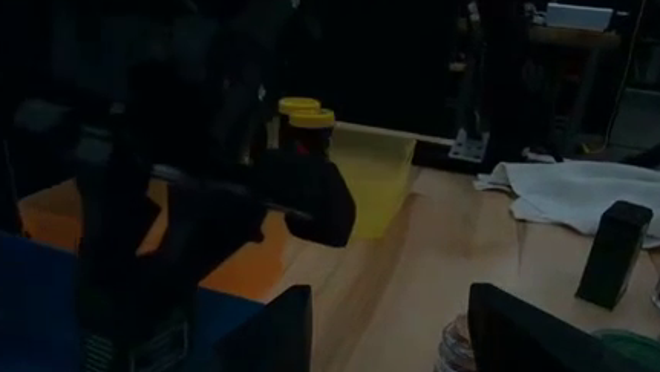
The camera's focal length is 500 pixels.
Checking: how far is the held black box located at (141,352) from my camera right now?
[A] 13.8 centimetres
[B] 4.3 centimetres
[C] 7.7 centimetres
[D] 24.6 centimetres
[D] 24.6 centimetres
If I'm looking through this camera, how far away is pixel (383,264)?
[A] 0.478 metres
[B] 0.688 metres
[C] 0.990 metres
[A] 0.478 metres
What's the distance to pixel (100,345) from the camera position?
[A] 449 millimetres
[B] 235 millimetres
[B] 235 millimetres
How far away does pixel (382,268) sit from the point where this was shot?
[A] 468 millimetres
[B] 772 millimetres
[A] 468 millimetres
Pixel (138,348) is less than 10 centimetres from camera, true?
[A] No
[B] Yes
[A] No
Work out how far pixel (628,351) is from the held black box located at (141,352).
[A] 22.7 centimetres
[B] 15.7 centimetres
[A] 22.7 centimetres
